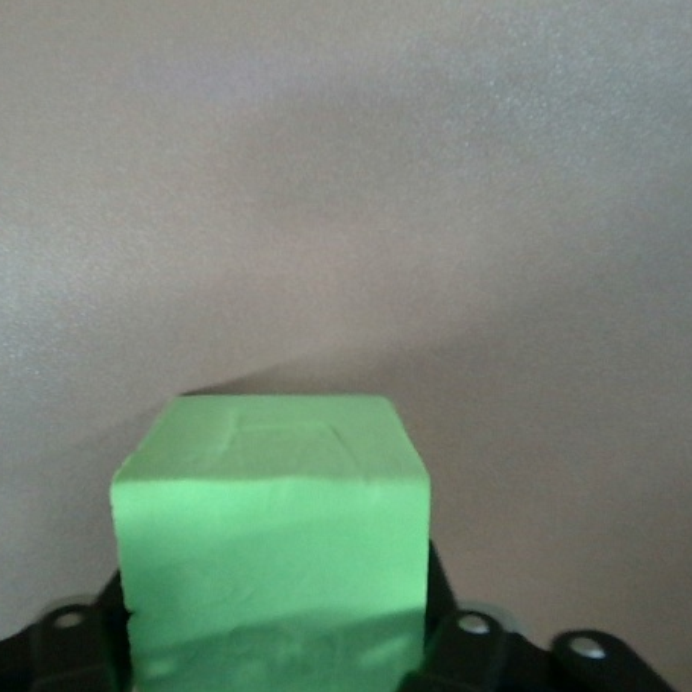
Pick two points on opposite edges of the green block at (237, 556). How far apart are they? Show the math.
True span ≈ 5.9 cm
Opposite edges: (119, 556), (426, 556)
Span in pixels = 426 - 119 = 307 px
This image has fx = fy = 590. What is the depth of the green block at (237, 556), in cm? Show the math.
Depth = focal length × true span / span in pixels = 590 × 5.9 / 307 = 11.3 cm
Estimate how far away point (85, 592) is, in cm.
17.8
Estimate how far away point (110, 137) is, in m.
0.151
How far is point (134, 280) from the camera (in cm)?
15.9
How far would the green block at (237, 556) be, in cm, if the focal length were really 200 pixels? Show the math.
Depth = focal length × true span / span in pixels = 200 × 5.9 / 307 = 3.8 cm
